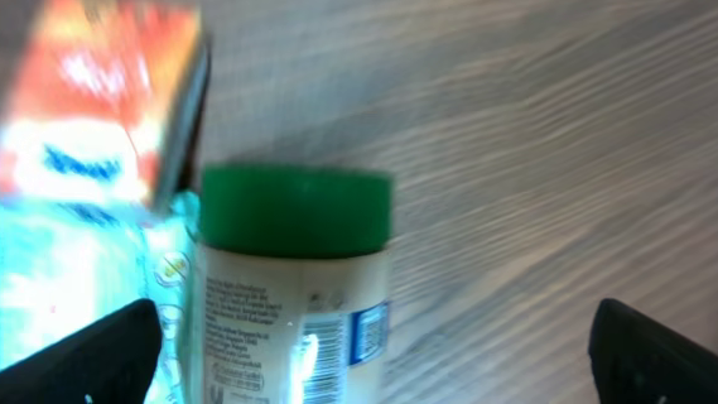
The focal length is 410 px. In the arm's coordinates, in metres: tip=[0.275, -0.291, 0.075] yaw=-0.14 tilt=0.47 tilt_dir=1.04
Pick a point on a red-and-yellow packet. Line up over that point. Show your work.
Red-and-yellow packet: pixel (112, 56)
Going straight down, the gripper lands at: (350, 294)
Offset right in the image ≈ -0.077 m
Offset up in the image ≈ 0.073 m
Image right, in the arm's axes = (cos(yaw), sin(yaw)) = (cos(-0.14), sin(-0.14)) = (0.990, -0.140)
Image up, in the arm's axes = (-sin(yaw), cos(yaw)) = (0.140, 0.990)
Move = offset right × image right + offset up × image up = -0.077 × (0.990, -0.140) + 0.073 × (0.140, 0.990) = (-0.066, 0.083) m
Target = tip + move = (0.275, -0.291) + (-0.066, 0.083) = (0.209, -0.208) m
Distance to move = √((-0.066)² + 0.083²) = 0.106 m
Lined up before the move (within 0.02 m)? 0.106 ≥ 0.02, so no
